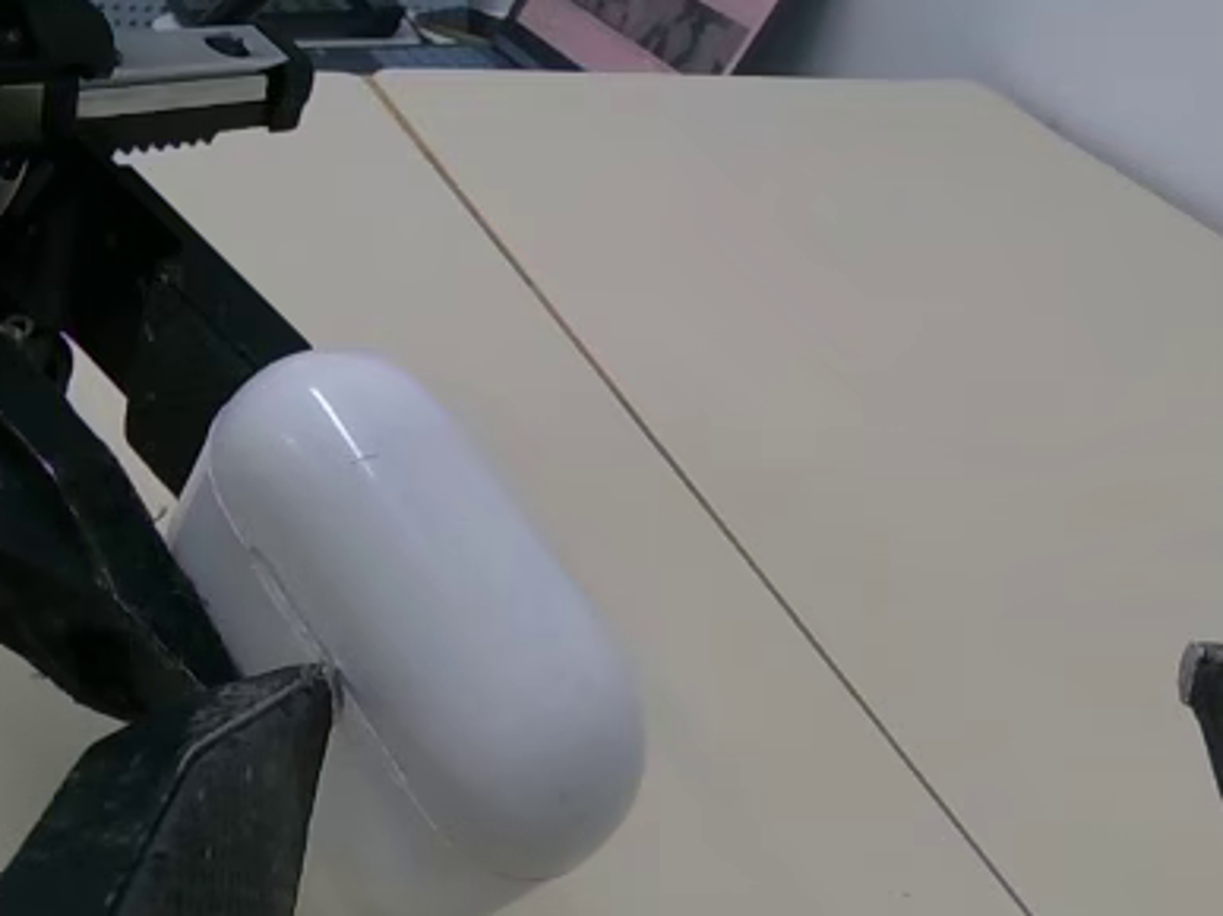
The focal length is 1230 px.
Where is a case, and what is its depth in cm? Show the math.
Pixel: (412, 617)
Opposite edges: (240, 394), (561, 875)
Size in the image = √((561 − 240)² + (875 − 394)²) = 578 px
Real size ≈ 5.1 cm
Depth = focal length × real size / size in the image = 1230 × 5.1 / 578 = 10.9 cm
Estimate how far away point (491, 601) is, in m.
0.102
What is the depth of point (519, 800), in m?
0.100
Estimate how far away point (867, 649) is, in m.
0.325
